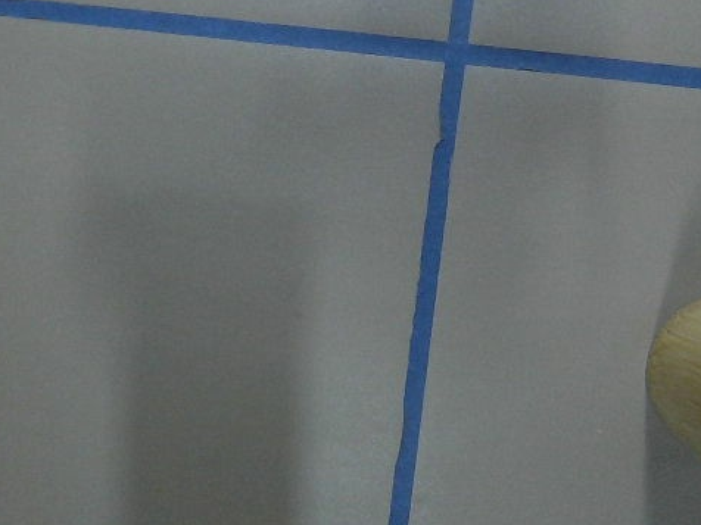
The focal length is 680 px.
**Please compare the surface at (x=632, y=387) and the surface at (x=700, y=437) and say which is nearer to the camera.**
the surface at (x=700, y=437)

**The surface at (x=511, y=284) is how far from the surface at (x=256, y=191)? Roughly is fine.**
5in or so.

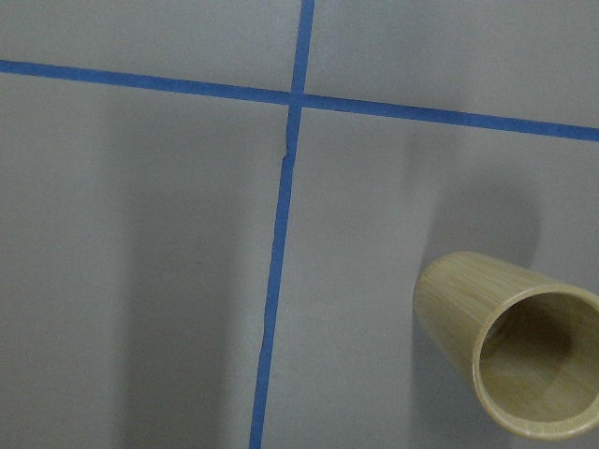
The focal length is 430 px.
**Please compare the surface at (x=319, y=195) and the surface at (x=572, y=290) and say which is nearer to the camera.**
the surface at (x=572, y=290)

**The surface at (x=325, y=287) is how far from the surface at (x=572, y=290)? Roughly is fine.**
7in or so.

